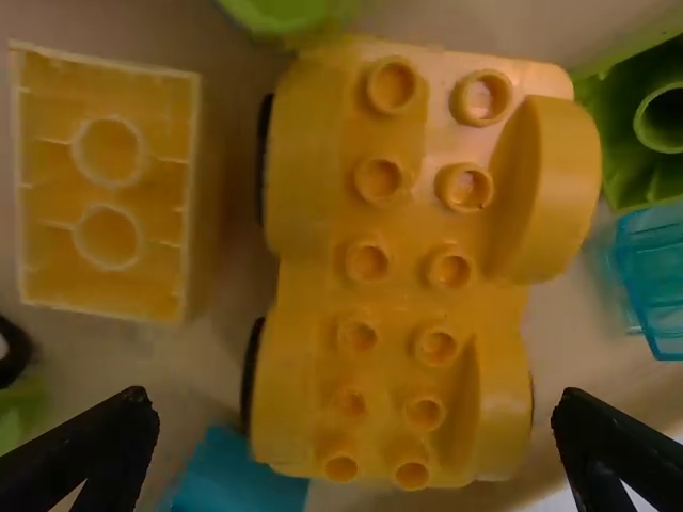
- If the image were rotated 90 degrees clockwise, would the yellow block located at column 155, row 180 be below or above the green block located at column 640, row 159?
- Above.
- Is the green block located at column 640, row 159 the wrong answer to 'which is more to the left in this image, the green block located at column 640, row 159 or the yellow block located at column 155, row 180?'
- Yes.
